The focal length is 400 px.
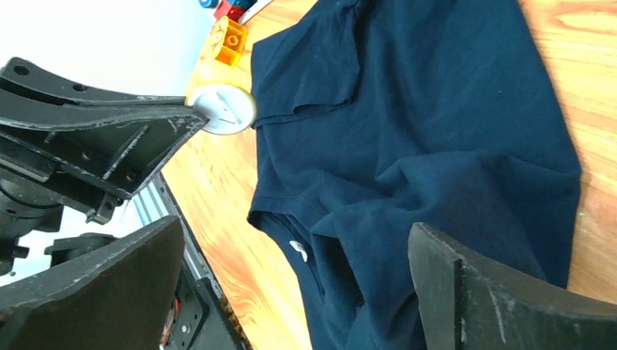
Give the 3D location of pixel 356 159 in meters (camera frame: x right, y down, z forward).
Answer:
(0.039, -0.013, 0.330)

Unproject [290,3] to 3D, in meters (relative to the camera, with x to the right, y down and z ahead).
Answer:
(-0.022, -0.212, 0.499)

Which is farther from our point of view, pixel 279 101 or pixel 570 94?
pixel 279 101

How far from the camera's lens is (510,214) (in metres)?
0.21

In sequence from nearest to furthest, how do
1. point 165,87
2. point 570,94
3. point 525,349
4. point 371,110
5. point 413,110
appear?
1. point 525,349
2. point 570,94
3. point 413,110
4. point 371,110
5. point 165,87

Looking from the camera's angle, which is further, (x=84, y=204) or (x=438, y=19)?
(x=438, y=19)

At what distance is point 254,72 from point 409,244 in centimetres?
37.1

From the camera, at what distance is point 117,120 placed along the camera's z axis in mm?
238

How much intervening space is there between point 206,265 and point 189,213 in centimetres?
9.8

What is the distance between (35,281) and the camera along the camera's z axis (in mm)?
88

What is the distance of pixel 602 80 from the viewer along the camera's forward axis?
0.22m

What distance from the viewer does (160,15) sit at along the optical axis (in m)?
0.68

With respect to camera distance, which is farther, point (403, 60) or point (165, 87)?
point (165, 87)

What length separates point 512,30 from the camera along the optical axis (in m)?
0.26

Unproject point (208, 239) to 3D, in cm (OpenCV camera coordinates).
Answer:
(-12.7, 8.2, 51.6)

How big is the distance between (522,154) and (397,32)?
0.14 m

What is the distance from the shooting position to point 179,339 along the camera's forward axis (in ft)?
1.62

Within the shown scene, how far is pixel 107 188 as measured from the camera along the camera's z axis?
0.868ft

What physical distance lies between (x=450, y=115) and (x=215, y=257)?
330 millimetres

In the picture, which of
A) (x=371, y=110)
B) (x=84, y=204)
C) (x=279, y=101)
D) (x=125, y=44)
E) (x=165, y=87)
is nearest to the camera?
(x=84, y=204)

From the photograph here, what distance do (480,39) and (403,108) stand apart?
0.231 feet

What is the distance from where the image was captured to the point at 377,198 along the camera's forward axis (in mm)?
297

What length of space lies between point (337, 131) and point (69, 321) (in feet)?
0.97
